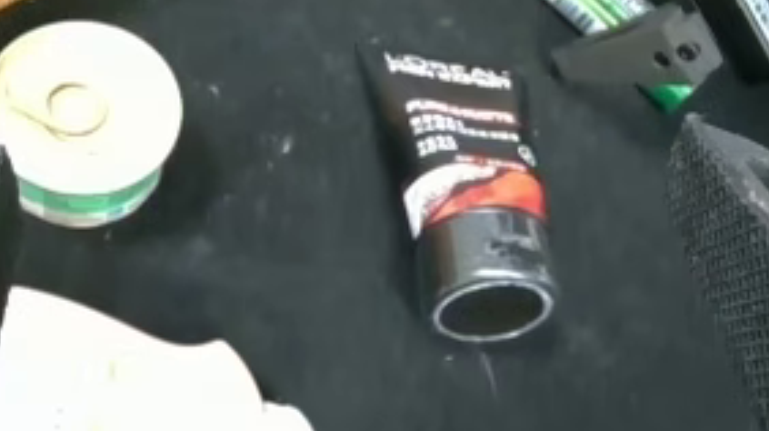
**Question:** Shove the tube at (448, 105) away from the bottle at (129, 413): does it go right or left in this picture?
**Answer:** right

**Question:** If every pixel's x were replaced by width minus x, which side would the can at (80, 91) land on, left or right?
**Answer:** right

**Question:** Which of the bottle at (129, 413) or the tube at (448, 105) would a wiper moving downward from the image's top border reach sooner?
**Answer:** the tube

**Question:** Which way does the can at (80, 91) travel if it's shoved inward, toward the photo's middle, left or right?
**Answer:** right

